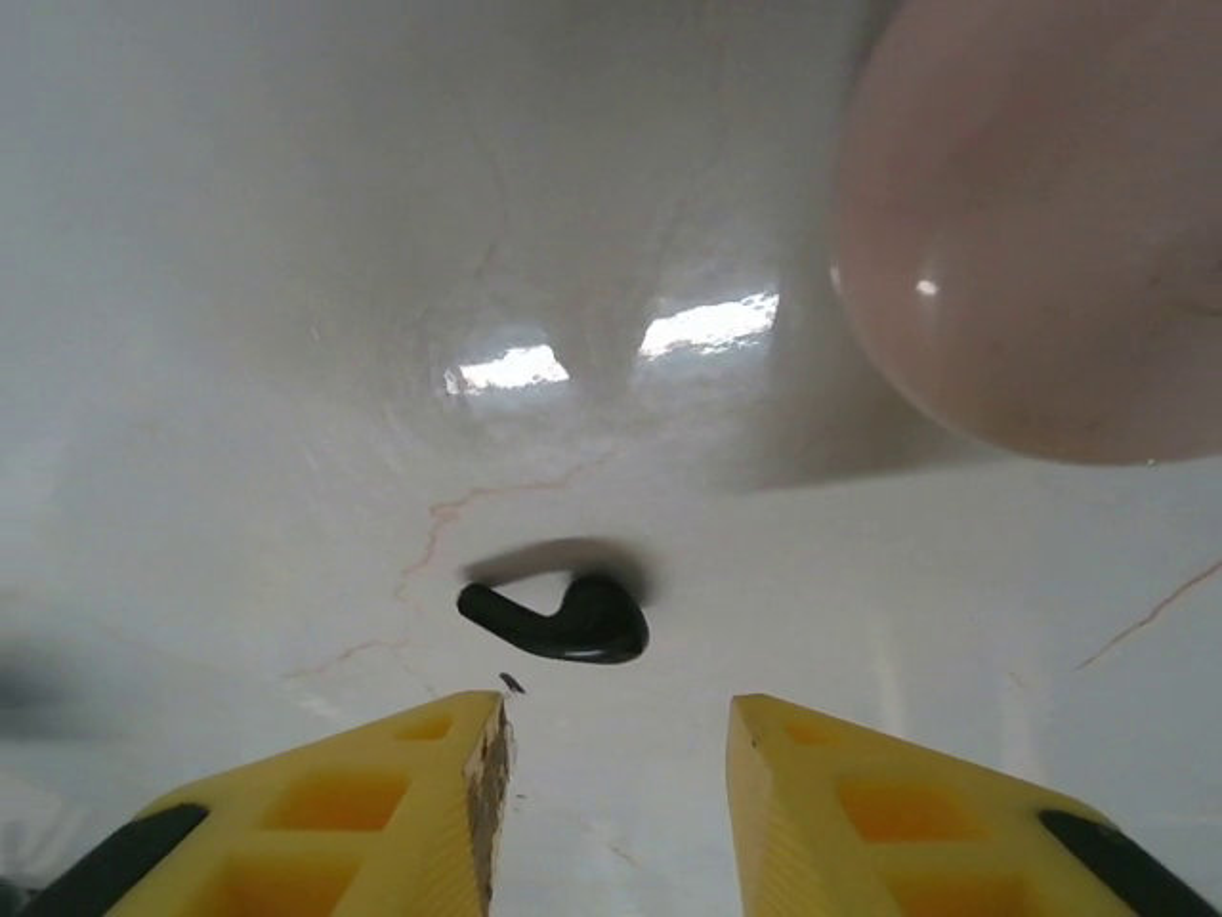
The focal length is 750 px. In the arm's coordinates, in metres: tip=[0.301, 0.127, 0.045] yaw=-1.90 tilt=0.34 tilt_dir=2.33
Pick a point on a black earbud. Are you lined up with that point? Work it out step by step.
Black earbud: pixel (564, 616)
Where the gripper would land: (647, 550)
Offset right in the picture ≈ -0.013 m
Offset up in the picture ≈ -0.010 m
Picture right, in the arm's axes = (cos(yaw), sin(yaw)) = (cos(-1.90), sin(-1.90)) = (-0.323, -0.946)
Picture up, in the arm's axes = (-sin(yaw), cos(yaw)) = (0.946, -0.323)
Move = offset right × picture right + offset up × picture up = -0.013 × (-0.323, -0.946) + (-0.010) × (0.946, -0.323) = (-0.005, 0.016) m
Target = tip + move = (0.301, 0.127) + (-0.005, 0.016) = (0.296, 0.143) m
Length of the move = √((-0.005)² + 0.016²) = 0.017 m
Lined up (within 0.02 m)? 0.017 < 0.02, so yes
